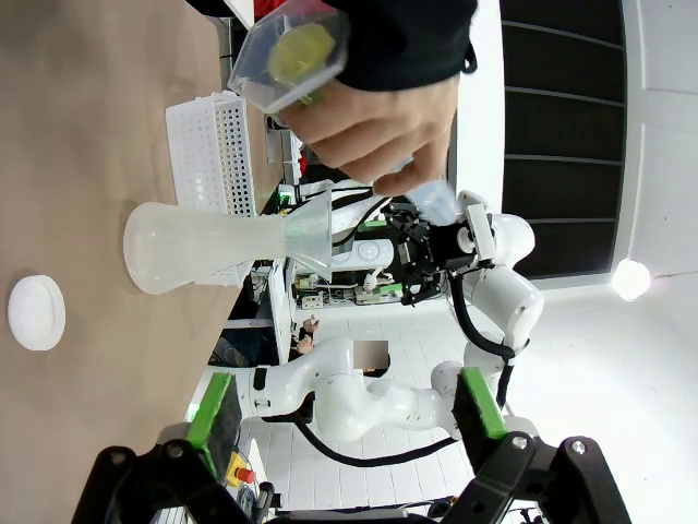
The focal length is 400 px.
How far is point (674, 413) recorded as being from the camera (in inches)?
107.93

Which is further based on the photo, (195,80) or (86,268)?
(195,80)

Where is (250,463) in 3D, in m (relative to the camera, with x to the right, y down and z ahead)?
(-0.294, 0.587, 1.080)

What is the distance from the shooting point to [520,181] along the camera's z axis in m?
4.46

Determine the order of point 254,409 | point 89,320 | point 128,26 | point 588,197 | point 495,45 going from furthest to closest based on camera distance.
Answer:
point 588,197, point 495,45, point 254,409, point 128,26, point 89,320

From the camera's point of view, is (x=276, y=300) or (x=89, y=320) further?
(x=276, y=300)

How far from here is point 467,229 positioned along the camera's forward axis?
543 millimetres

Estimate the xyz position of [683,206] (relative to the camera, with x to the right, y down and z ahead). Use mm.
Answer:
(4193, -787, 3592)

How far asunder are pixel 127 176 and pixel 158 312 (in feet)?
0.55

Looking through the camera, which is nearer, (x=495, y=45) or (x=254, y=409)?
(x=254, y=409)

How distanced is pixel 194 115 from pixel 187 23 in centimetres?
21.4

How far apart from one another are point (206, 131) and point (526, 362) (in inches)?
158.97

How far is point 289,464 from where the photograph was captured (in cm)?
290.8

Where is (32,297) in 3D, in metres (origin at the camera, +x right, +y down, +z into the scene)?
(-0.213, 0.018, 0.206)

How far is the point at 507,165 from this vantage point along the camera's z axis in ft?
14.32

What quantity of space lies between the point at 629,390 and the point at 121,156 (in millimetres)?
4426

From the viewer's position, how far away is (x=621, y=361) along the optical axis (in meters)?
3.57

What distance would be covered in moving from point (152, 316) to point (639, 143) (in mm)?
5933

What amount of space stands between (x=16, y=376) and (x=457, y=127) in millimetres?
4455

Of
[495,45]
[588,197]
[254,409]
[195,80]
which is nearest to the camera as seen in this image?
[195,80]

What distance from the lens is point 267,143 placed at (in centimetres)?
203.5

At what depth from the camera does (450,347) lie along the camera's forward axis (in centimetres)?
423.6

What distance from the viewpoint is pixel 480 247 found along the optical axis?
49.9 centimetres
